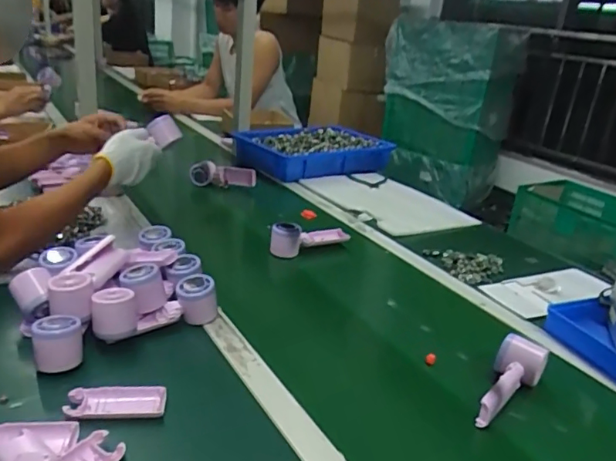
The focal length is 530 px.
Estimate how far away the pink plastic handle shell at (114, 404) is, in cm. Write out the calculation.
Endpoints: (62, 406), (166, 404)
True span ≈ 11.8 cm
Span in the image = √((166 − 62)² + (406 − 404)²) = 104 px
Distance from the camera = focal length × true span ÷ span in the image = 530 × 11.8 ÷ 104 = 60.1 cm
